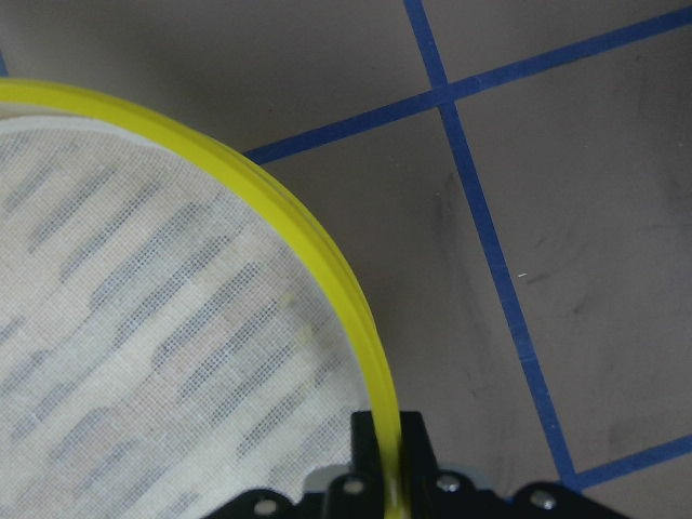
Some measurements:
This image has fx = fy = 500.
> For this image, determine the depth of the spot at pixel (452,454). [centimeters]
28.8
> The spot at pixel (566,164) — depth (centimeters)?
29.0
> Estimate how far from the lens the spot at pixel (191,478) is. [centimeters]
16.7
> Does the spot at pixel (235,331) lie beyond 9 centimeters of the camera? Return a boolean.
True
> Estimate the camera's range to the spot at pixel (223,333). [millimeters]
162
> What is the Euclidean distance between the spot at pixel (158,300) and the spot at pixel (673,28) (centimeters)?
31.9
